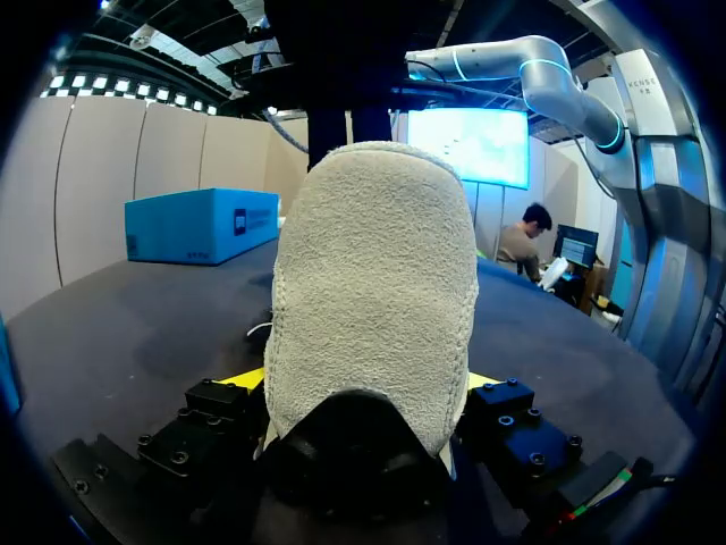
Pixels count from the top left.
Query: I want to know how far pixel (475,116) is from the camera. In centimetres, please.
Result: 144 centimetres.
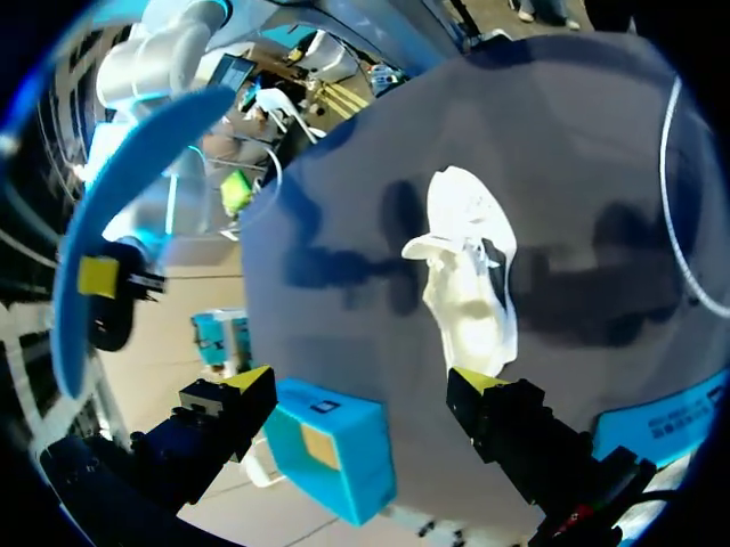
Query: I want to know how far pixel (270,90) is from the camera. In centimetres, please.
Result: 78 centimetres.
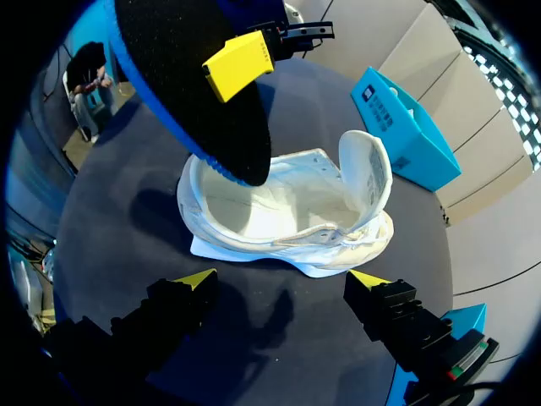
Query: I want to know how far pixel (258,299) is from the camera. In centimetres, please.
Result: 19 centimetres.
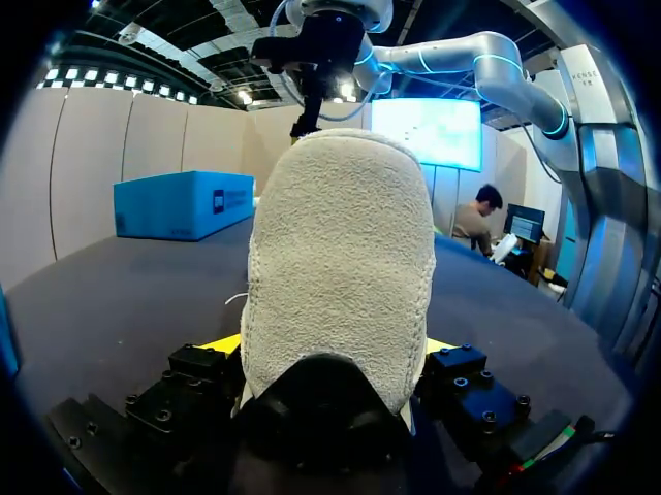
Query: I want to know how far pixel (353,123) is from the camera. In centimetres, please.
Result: 207 centimetres.
